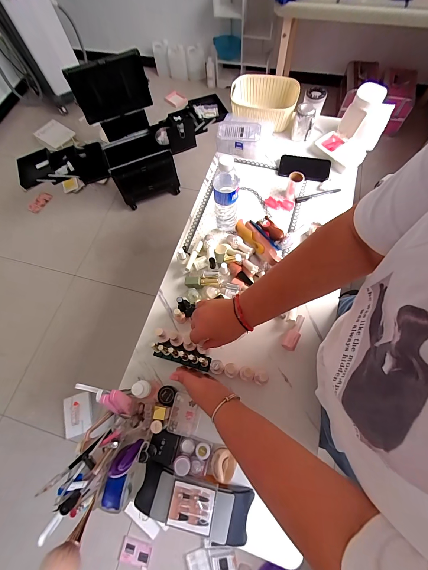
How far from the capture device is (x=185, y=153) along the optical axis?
148.6 centimetres

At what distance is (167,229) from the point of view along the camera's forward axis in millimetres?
1864

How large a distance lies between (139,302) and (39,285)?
60.6cm

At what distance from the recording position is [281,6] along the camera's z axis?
125.0 cm

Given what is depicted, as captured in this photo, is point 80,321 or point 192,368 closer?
point 192,368

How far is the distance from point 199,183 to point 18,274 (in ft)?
4.104

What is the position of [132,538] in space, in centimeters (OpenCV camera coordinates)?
(-33.4, 103.5, 105.4)

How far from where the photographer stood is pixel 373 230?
0.327 metres

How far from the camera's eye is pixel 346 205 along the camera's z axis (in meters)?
0.788

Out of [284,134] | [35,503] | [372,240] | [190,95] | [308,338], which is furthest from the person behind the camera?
[190,95]

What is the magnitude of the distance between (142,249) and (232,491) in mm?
1620

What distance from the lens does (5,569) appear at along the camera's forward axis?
112.4cm

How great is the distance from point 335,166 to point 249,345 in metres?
0.604

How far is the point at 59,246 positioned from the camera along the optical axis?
1.592 m

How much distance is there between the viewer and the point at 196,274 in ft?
2.151

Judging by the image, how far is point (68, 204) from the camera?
5.534 feet

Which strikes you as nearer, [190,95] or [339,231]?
[339,231]

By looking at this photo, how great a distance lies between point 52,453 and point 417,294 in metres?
1.963

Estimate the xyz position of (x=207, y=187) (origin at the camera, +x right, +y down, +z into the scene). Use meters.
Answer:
(-0.021, -0.299, 0.797)

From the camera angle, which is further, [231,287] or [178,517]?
[231,287]

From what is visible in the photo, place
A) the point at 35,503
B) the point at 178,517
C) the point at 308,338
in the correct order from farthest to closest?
1. the point at 35,503
2. the point at 308,338
3. the point at 178,517

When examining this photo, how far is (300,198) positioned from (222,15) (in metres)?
1.836

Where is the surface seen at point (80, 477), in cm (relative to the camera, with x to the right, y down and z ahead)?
(-23.3, 33.7, 45.2)
